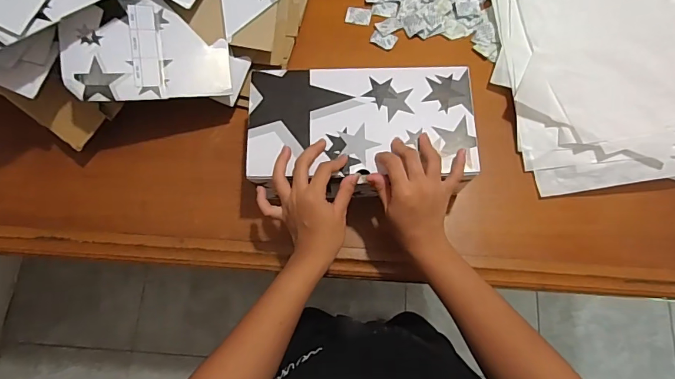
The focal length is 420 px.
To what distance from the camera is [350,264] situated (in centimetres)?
58.0

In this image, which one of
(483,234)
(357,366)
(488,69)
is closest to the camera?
(357,366)

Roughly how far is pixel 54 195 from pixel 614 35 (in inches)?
34.06

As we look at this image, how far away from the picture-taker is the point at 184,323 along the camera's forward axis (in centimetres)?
134.5

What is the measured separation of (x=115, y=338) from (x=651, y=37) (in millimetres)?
1504

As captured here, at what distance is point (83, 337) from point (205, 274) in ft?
1.311

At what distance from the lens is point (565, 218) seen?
60.7 centimetres

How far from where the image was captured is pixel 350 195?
0.495 metres

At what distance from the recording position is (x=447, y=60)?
25.96 inches

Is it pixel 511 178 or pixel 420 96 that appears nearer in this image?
pixel 420 96

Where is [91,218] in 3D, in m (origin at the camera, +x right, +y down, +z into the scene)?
(-0.349, 0.041, 0.601)

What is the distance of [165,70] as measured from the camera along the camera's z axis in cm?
56.3

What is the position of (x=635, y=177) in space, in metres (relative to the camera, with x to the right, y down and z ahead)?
(0.409, -0.017, 0.580)

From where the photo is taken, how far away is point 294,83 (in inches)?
21.33

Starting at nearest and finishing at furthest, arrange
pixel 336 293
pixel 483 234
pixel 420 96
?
pixel 420 96
pixel 483 234
pixel 336 293

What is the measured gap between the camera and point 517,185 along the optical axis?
604 millimetres

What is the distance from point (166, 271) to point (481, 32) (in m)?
1.140

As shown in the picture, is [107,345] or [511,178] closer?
[511,178]

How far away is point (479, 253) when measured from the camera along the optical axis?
1.912 ft

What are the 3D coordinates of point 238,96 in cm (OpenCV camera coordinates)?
(-14.4, -13.5, 61.5)

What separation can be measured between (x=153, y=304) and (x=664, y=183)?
4.362 ft

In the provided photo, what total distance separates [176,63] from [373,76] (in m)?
0.265

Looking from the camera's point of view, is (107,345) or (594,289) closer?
(594,289)
